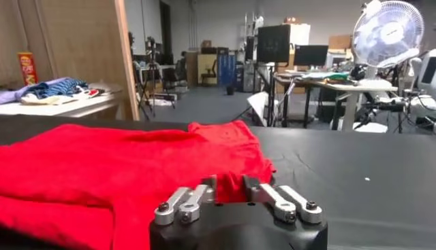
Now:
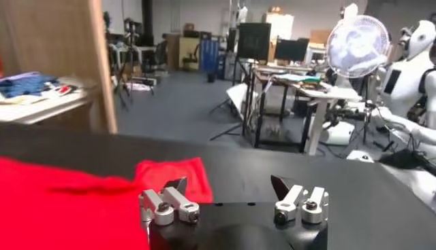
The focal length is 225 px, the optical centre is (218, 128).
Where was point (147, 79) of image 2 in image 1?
[168, 94]
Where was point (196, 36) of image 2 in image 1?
[213, 52]
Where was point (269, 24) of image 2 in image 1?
[288, 25]
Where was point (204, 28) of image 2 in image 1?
[221, 44]
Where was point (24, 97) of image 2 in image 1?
[57, 97]
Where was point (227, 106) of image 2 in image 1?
[247, 115]
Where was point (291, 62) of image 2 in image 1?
[312, 67]
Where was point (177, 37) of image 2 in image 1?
[195, 54]
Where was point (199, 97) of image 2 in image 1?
[219, 109]
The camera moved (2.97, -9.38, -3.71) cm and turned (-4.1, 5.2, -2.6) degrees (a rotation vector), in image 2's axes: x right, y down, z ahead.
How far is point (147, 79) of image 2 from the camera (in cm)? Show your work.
Match in image 1: (168, 94)
Lens distortion: small
With the camera's turn undone = (168, 94) rotated by (4.1, -5.2, 2.6) degrees = (147, 73)
Disparity in y = 73 - 79 = -6 px, too small to triangulate
Estimated depth ~ 508.1 cm
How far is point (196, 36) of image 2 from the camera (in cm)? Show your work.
Match in image 1: (213, 52)
Lens distortion: small
With the camera's turn undone = (213, 52) rotated by (4.1, -5.2, 2.6) degrees = (196, 32)
Disparity in y = 32 - 36 = -4 px, too small to triangulate
Estimated depth ~ 744.6 cm
